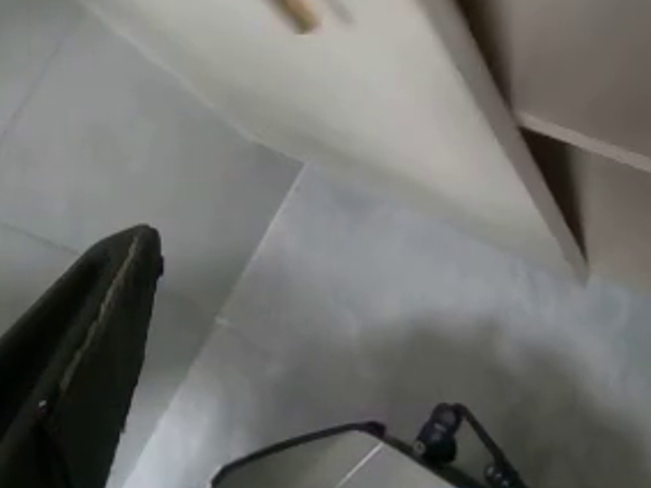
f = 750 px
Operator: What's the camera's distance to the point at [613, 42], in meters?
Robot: 0.440m from the camera.
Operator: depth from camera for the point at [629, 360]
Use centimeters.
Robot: That's 73.8cm.
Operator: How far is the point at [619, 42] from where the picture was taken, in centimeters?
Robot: The depth is 43.8cm.
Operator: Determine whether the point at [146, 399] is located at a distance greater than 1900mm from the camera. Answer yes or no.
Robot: No.
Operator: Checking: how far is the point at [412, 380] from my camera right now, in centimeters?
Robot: Approximately 85.3cm.
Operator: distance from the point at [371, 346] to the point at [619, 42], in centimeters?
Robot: Looks like 52.7cm.
